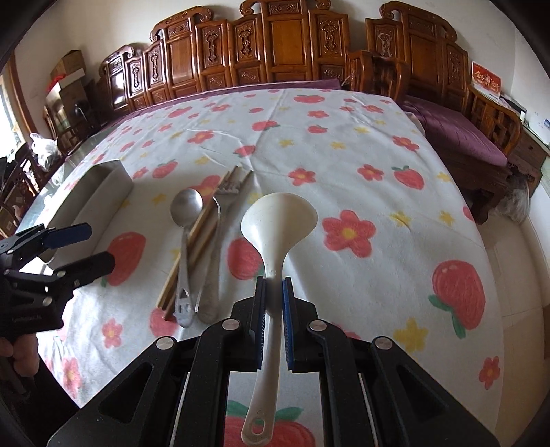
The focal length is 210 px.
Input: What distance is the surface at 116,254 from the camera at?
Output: About 216 mm.
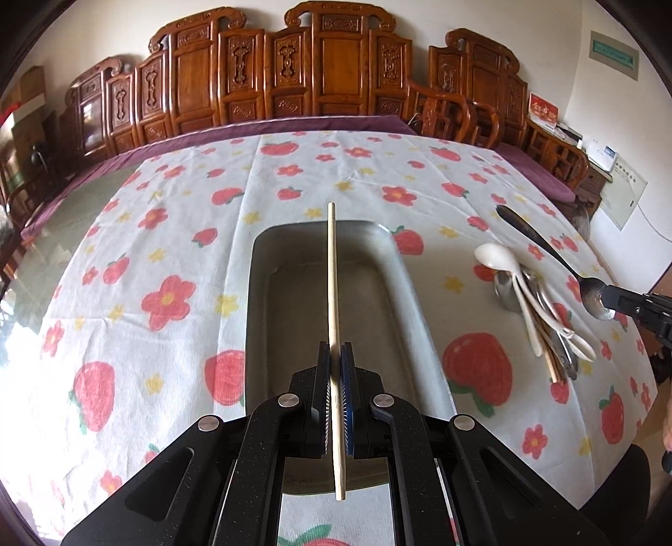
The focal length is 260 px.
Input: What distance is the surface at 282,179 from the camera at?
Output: About 385 mm.
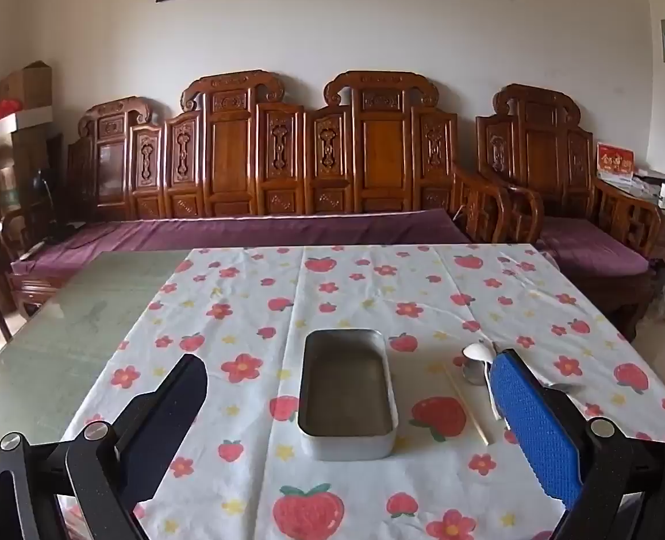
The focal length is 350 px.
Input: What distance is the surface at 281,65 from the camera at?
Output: About 1434 mm.
